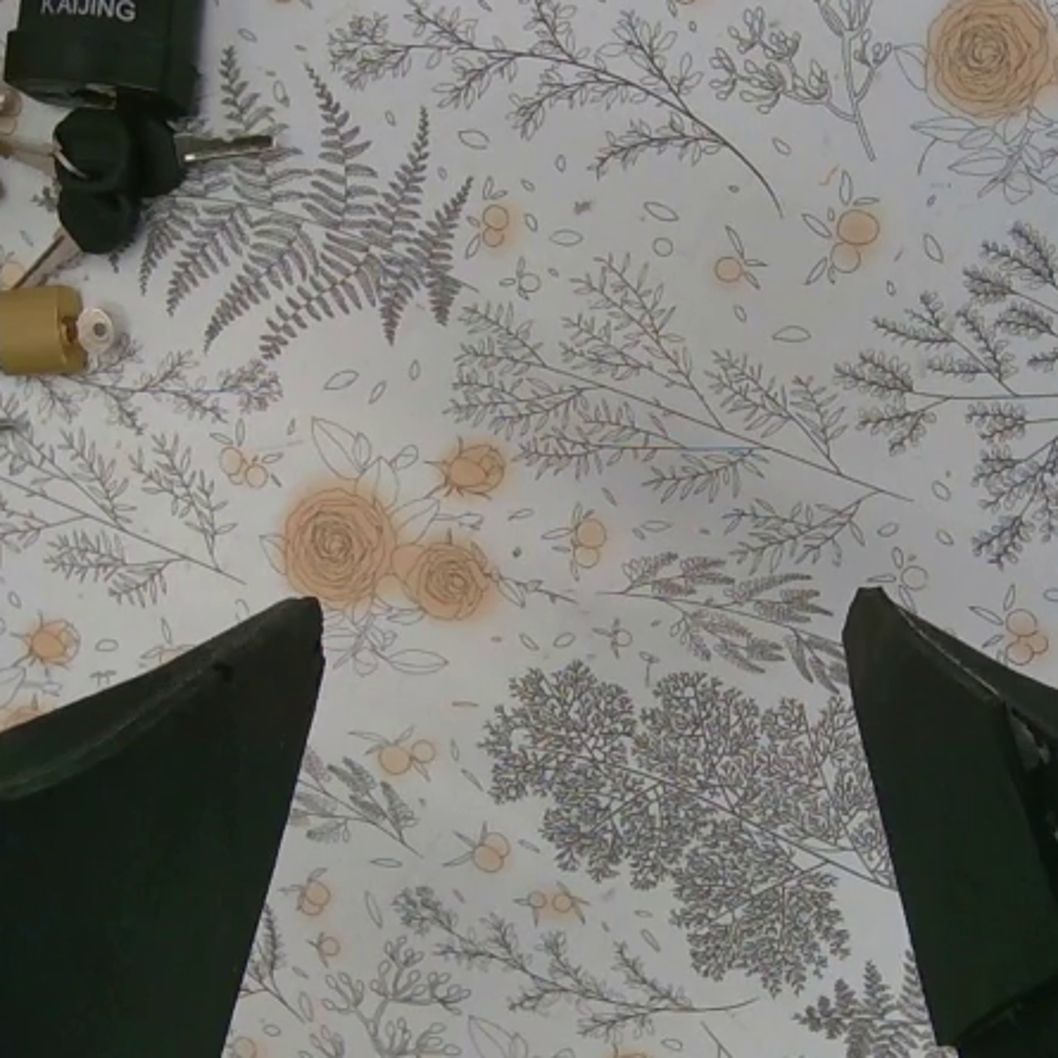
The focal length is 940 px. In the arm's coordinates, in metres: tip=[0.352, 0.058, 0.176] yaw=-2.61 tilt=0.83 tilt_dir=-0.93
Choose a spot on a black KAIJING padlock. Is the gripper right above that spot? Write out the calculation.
Black KAIJING padlock: pixel (108, 24)
Where the gripper would land: (648, 531)
Error right in the image ~ -0.167 m
Error up in the image ~ 0.161 m
Image right, in the arm's axes = (cos(yaw), sin(yaw)) = (cos(-2.61), sin(-2.61)) = (-0.862, -0.507)
Image up, in the arm's axes = (-sin(yaw), cos(yaw)) = (0.507, -0.862)
Move = error right * image right + error up * image up = -0.167 * (-0.862, -0.507) + 0.161 * (0.507, -0.862) = (0.226, -0.054) m
Goal = tip + move = (0.352, 0.058) + (0.226, -0.054) = (0.578, 0.004) m
Length of the move = sqrt(0.226**2 + (-0.054)**2) = 0.232 m
Lined up (within 0.02 m)? 0.232 >= 0.02, so no
